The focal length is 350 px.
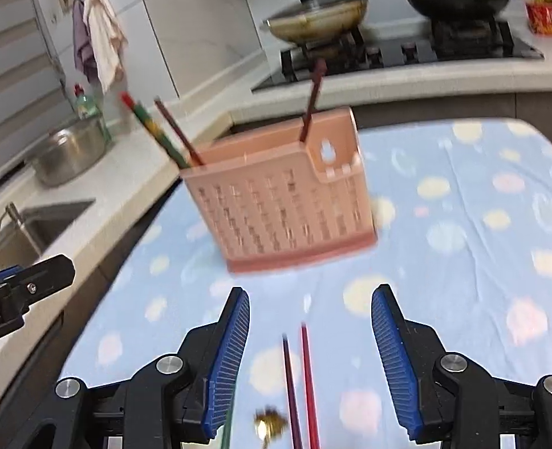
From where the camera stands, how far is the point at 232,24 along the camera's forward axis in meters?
1.096

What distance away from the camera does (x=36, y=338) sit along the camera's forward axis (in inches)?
15.69

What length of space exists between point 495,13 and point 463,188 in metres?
0.643

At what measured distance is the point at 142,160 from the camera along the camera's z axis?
28.85 inches

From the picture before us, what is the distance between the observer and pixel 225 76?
1.056 meters

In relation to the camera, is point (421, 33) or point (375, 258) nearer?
point (375, 258)

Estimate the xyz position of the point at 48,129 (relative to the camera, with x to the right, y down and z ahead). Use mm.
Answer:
(-760, -299, 960)

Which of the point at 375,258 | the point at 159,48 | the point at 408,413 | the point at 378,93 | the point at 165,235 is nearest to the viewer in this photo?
the point at 408,413

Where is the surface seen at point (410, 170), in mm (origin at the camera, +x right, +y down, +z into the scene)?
(196, -78, 489)

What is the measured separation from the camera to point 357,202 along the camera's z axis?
0.362 m

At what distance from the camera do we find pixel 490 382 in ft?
0.212

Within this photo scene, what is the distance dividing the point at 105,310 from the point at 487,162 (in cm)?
58.4

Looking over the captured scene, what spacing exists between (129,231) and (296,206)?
35.9cm

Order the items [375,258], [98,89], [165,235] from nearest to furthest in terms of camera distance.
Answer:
[375,258]
[165,235]
[98,89]

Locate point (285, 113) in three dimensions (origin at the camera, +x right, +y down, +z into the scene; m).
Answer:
(0.021, -0.258, 0.795)

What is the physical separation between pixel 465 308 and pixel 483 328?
0.094 ft

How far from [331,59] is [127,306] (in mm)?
830

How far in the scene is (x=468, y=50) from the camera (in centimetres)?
70.9

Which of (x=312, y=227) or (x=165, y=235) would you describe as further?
(x=165, y=235)

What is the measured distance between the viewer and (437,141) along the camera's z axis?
518 mm

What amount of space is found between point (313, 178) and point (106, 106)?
93.2 cm

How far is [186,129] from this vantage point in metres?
0.813

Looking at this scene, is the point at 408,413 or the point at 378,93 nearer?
the point at 408,413
